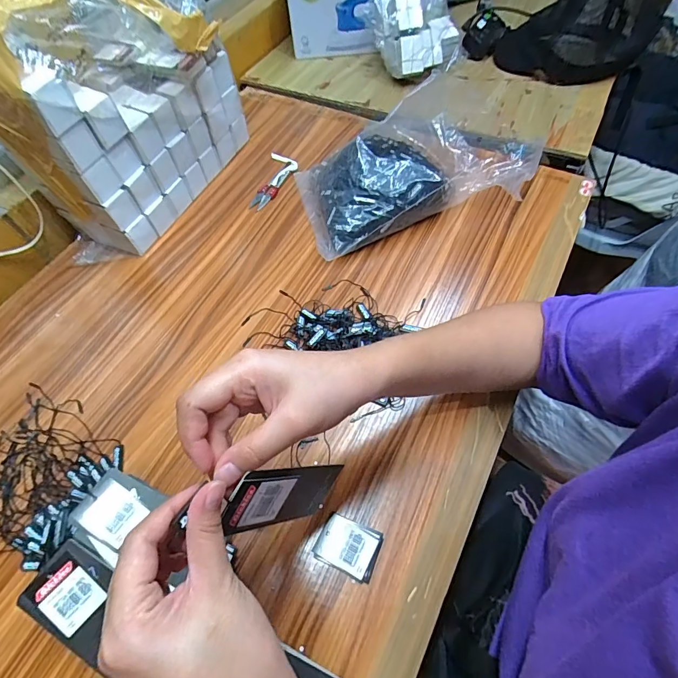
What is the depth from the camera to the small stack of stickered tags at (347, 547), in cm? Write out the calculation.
Edge pixels: (318, 535), (376, 561)
Actual size across the view: about 5.6 cm
Apparent size = sqrt((376 - 318)^2 + (561 - 535)^2) = 64 px
Focal length: about 400 px
Distance = focal length * actual size / apparent size = 400 * 5.6 / 64 = 35.0 cm
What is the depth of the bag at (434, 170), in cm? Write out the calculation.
Edge pixels: (313, 234), (504, 90)
Actual size across the view: about 32.0 cm
Apparent size = sqrt((504 - 313)^2 + (234 - 90)^2) = 239 px
Distance = focal length * actual size / apparent size = 400 * 32.0 / 239 = 53.6 cm
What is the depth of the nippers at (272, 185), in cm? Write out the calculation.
Edge pixels: (281, 154), (258, 211)
Actual size across the view: about 9.0 cm
Apparent size = sqrt((281 - 258)^2 + (211 - 154)^2) = 61 px
Distance = focal length * actual size / apparent size = 400 * 9.0 / 61 = 59.0 cm
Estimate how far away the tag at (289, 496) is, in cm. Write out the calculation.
Edge pixels: (225, 506), (337, 478)
Actual size across the view: about 7.5 cm
Apparent size = sqrt((337 - 225)^2 + (506 - 478)^2) = 115 px
Distance = focal length * actual size / apparent size = 400 * 7.5 / 115 = 26.1 cm
